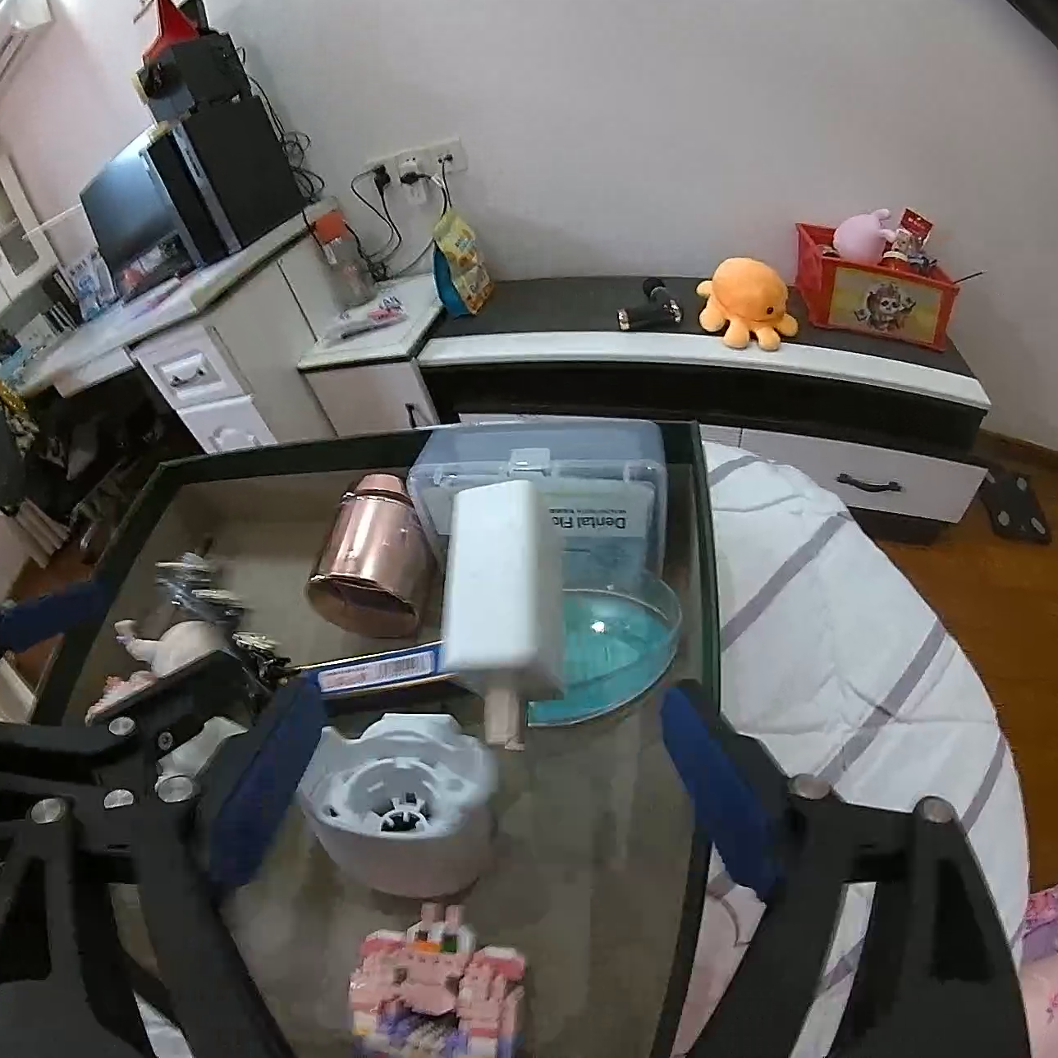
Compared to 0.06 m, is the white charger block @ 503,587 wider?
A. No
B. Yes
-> A.
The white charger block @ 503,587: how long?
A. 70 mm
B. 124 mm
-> A.
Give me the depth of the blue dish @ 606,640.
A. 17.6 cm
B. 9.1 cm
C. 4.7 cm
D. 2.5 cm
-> A.
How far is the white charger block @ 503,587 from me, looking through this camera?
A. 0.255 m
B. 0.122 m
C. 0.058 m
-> B.
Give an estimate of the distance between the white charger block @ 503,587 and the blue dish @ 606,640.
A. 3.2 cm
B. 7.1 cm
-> B.
